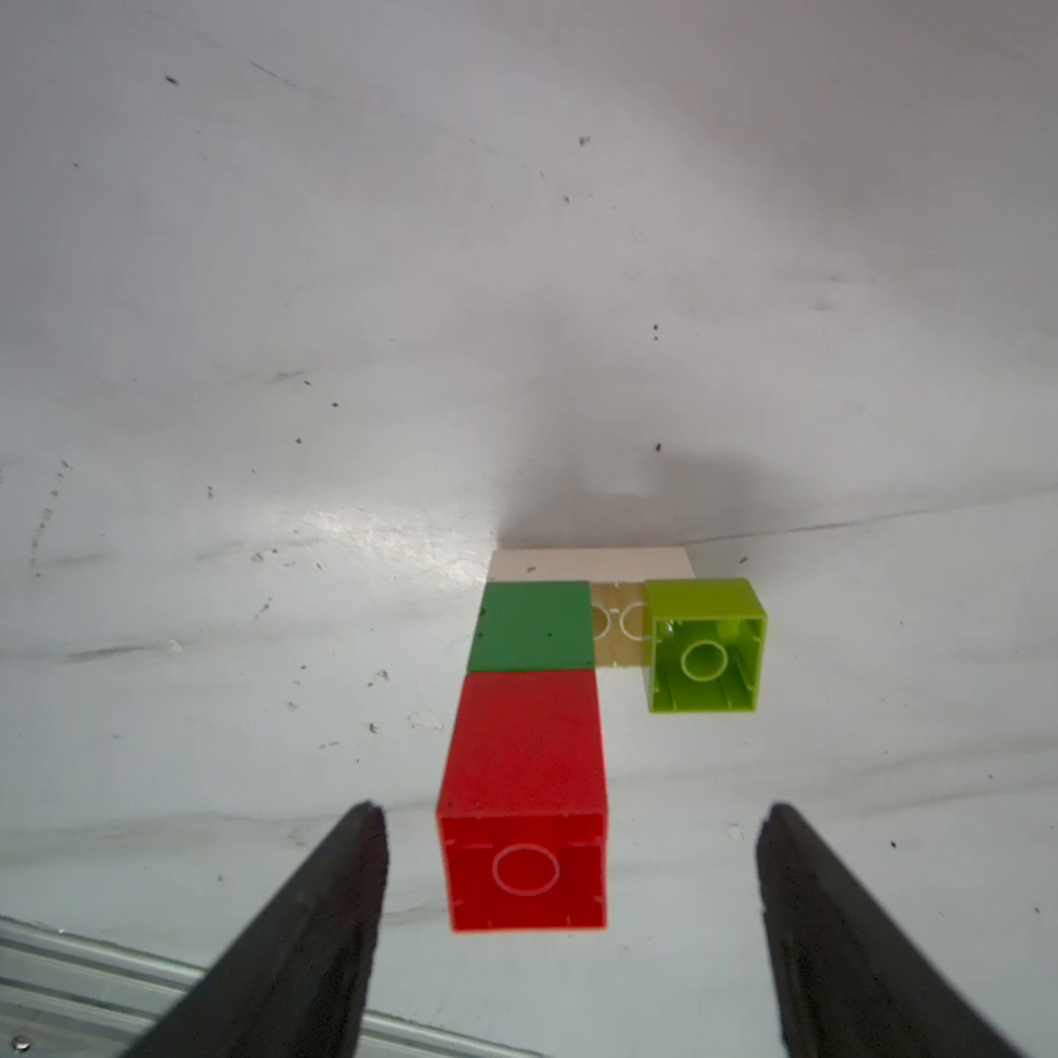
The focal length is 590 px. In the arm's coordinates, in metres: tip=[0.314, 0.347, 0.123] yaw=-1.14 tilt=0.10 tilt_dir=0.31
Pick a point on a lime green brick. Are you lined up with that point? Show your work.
Lime green brick: at (704, 622)
Going straight down, the gripper lands at: (572, 657)
Offset right in the picture ≈ 0.038 m
Offset up in the picture ≈ -0.006 m (measured in the arm's xy plane; from this camera angle, the point appears above the landing spot)
Picture right, in the arm's axes = (cos(yaw), sin(yaw)) = (cos(-1.14), sin(-1.14)) = (0.418, -0.909)
Picture up, in the arm's axes = (-sin(yaw), cos(yaw)) = (0.909, 0.418)
Move = offset right × picture right + offset up × picture up = 0.038 × (0.418, -0.909) + (-0.006) × (0.909, 0.418) = (0.010, -0.037) m
New position = tip + move = (0.314, 0.347) + (0.010, -0.037) = (0.324, 0.310) m
Distance to move = √(0.010² + (-0.037)²) = 0.038 m
Lined up (within 0.02 m)? 0.038 ≥ 0.02, so no
